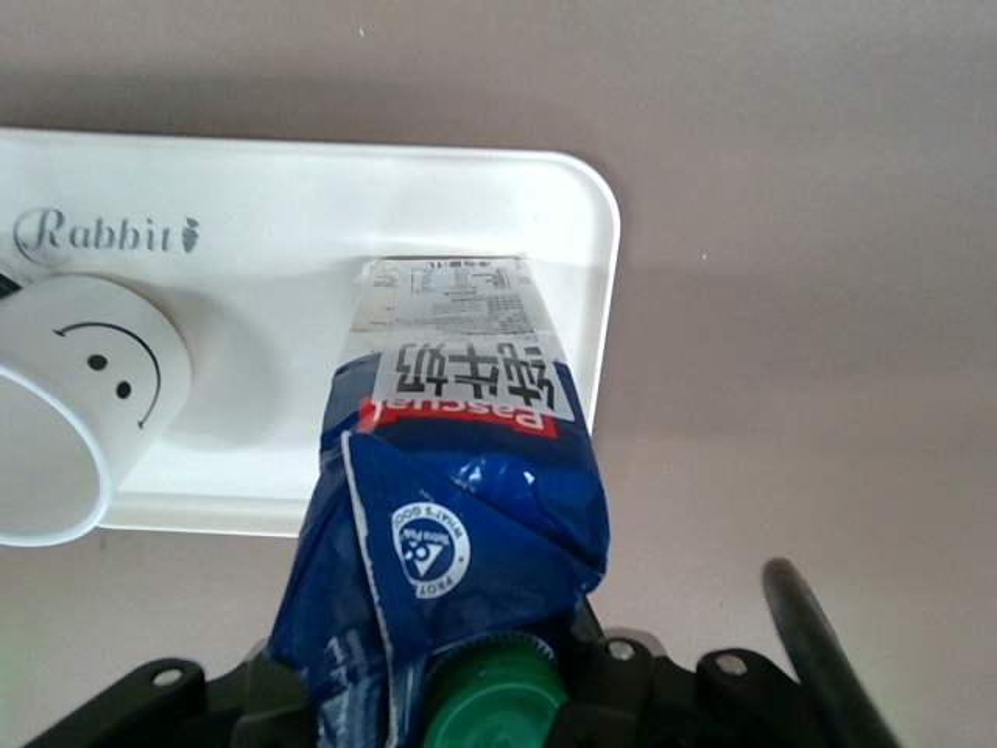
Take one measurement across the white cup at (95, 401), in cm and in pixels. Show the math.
Actual size ≈ 11.1 cm
Endpoints: (95, 278), (95, 524)
Size in the image = 524 - 278 = 246 px
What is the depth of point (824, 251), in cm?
27.7
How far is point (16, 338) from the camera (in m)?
0.22
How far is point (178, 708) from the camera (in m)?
0.10
